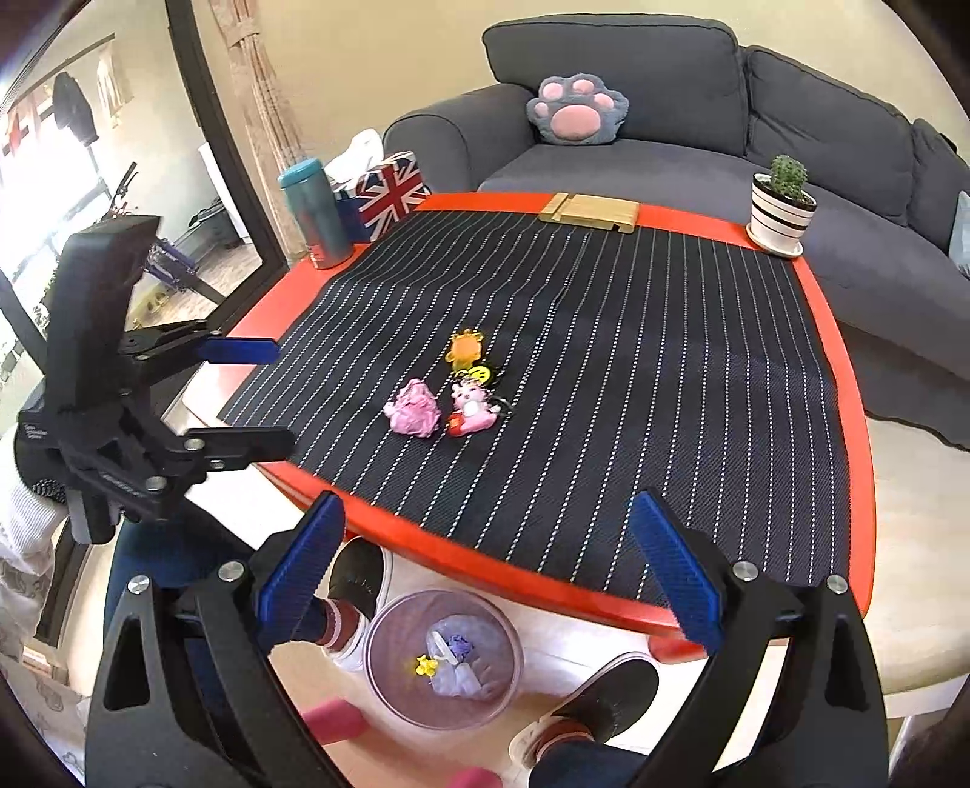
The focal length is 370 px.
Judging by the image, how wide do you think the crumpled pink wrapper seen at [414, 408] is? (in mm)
About 39 mm, judging by the image.
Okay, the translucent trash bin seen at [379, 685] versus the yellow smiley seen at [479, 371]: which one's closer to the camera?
I'd say the yellow smiley.
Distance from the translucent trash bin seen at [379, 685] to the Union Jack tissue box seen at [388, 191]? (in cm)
My estimate is 71.3 cm.
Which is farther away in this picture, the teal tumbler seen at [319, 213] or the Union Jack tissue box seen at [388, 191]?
The Union Jack tissue box.
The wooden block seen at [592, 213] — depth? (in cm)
Roughly 43.7 cm.
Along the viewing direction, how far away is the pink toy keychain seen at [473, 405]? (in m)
Its depth is about 0.265 m.
